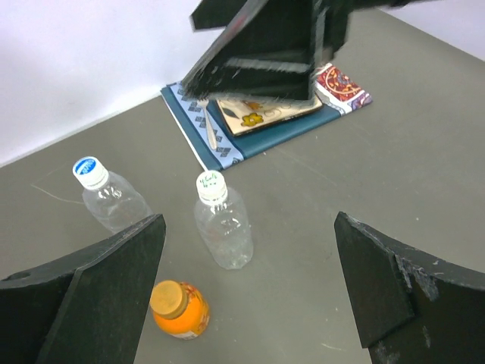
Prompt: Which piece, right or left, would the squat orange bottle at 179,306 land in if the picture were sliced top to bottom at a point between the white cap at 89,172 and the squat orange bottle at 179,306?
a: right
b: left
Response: a: right

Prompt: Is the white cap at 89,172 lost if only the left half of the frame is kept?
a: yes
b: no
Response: b: no

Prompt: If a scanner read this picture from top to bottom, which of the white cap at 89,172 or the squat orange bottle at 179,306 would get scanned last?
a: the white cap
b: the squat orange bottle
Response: b: the squat orange bottle

